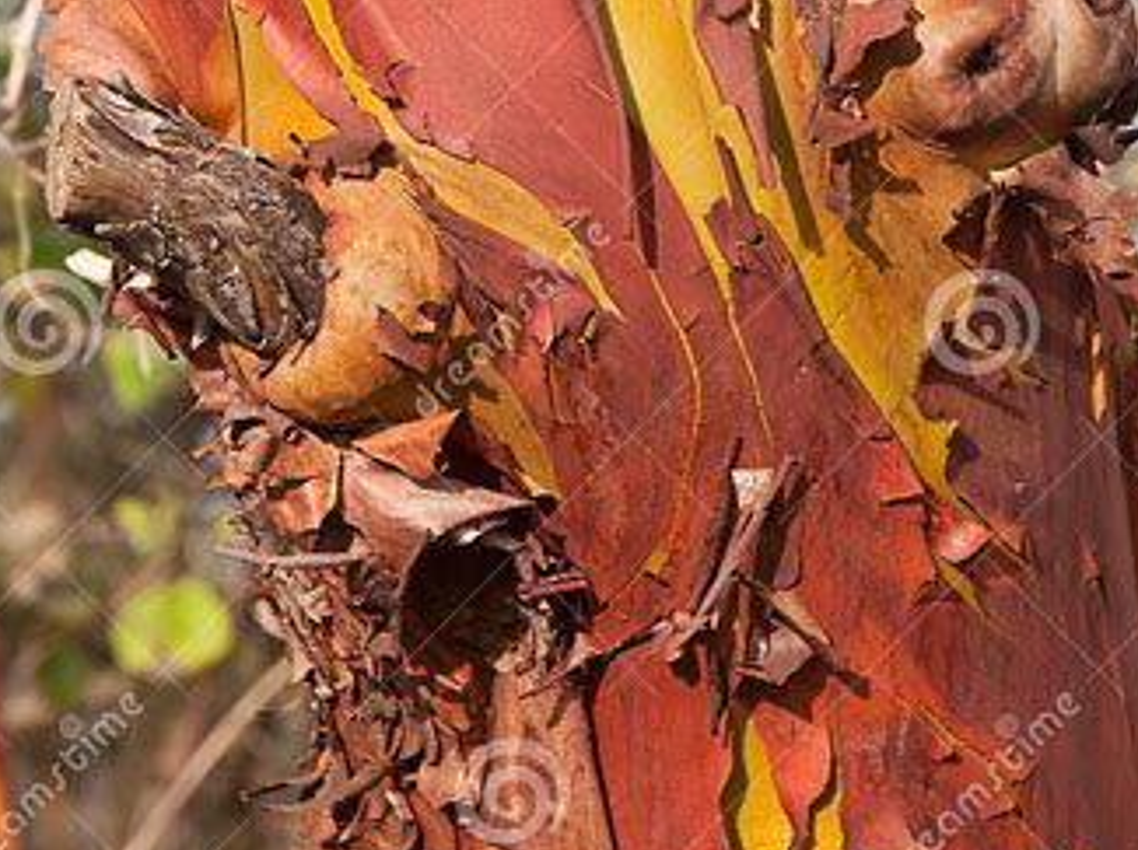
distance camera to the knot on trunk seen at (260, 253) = 102.2cm.
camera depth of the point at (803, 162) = 103.6cm.
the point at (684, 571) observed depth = 103.3cm.
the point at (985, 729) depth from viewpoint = 105.5cm.
